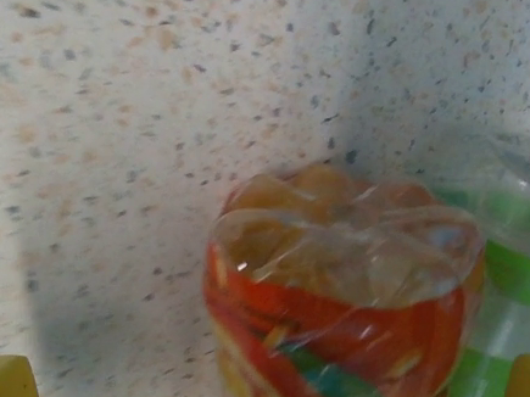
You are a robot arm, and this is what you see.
[request] Tell me: does a rightward step of the gripper take it away from the orange-labelled bottle at (x=340, y=319)?
[a] Yes [b] No
[reply] [b] No
[request] How should the gripper move laterally to back off from the orange bottle at (x=340, y=368): to the right or to the left?
[a] right [b] left
[reply] [b] left
[request] Should the gripper move up or down in the image if it needs to get away from the orange-labelled bottle at (x=340, y=319)?
[a] down [b] up
[reply] [a] down
